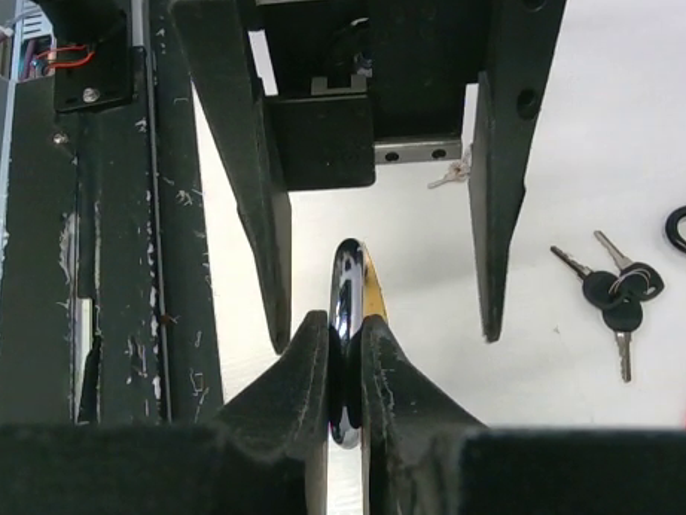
<question>If you measured straight from the point at x=93, y=325 to the point at x=627, y=60 with a ruler, what would you get? Use a full sentence.</question>
<answer>A string stretched from the point at x=93, y=325 to the point at x=627, y=60 would measure 19.6 inches.</answer>
<question>Work out how far the point at x=57, y=343 is from the camera's viewpoint. Use a full sentence.</question>
<answer>The estimated depth of the point at x=57, y=343 from the camera is 16.8 inches.</answer>
<question>Find the distance between the point at x=259, y=402 and the point at x=48, y=177. Use a full sentence.</question>
<answer>A straight line from the point at x=259, y=402 to the point at x=48, y=177 would be 18.7 inches long.</answer>
<question>Could you work out the distance between the point at x=57, y=343 and the point at x=204, y=290? Use a full sentence.</question>
<answer>As the crow flies, the point at x=57, y=343 to the point at x=204, y=290 is 4.4 inches.</answer>
<question>ok so the point at x=259, y=402 and the point at x=204, y=290, which one is further away from the camera in this shot
Use a full sentence.</question>
<answer>Ranking the point at x=259, y=402 and the point at x=204, y=290 by depth, the farther comes out as the point at x=204, y=290.</answer>
<question>distance from camera to the point at x=594, y=157? Use a full sentence.</question>
<answer>The photo places the point at x=594, y=157 at a depth of 18.4 inches.</answer>
<question>Is it the point at x=627, y=60 or the point at x=93, y=325 that's farther from the camera? Use a full sentence.</question>
<answer>Of the two, the point at x=627, y=60 and the point at x=93, y=325, the farther is the point at x=627, y=60.</answer>
